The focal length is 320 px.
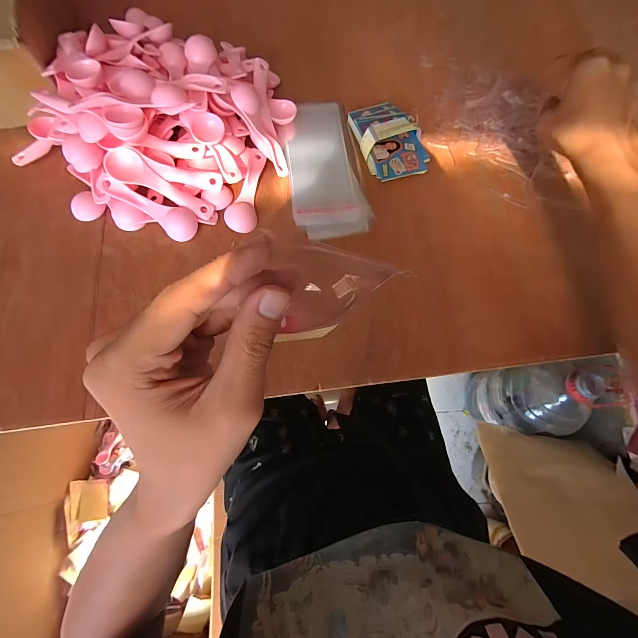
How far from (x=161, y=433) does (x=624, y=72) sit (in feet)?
1.549

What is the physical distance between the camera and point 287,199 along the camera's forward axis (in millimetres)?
386

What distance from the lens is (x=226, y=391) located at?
135 millimetres

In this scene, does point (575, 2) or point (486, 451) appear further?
point (486, 451)

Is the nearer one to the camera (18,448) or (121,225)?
(121,225)

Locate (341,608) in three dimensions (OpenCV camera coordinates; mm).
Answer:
(19, 249, 277)

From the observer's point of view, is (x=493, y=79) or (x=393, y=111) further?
(x=493, y=79)

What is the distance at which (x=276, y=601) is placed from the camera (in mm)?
300

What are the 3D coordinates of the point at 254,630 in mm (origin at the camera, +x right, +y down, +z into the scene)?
(-57, 276, 285)

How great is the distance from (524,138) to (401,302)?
0.300 meters

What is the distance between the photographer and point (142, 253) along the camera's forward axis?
356 millimetres

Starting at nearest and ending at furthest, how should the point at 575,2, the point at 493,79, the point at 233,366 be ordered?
the point at 233,366 < the point at 493,79 < the point at 575,2

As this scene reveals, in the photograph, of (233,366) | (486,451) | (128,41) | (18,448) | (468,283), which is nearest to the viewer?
(233,366)

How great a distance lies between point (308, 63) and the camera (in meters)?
0.473

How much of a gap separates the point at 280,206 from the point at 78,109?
8.82 inches

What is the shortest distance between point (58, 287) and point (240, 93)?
29.6 cm

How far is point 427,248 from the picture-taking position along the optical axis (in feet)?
1.196

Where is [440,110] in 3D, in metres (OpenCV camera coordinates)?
(0.168, -0.288, 0.445)

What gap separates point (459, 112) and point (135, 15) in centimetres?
49.8

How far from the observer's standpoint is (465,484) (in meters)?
1.157

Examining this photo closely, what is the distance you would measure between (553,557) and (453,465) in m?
0.529

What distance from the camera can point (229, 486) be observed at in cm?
51.5

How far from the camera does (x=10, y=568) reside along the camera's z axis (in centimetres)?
67.7
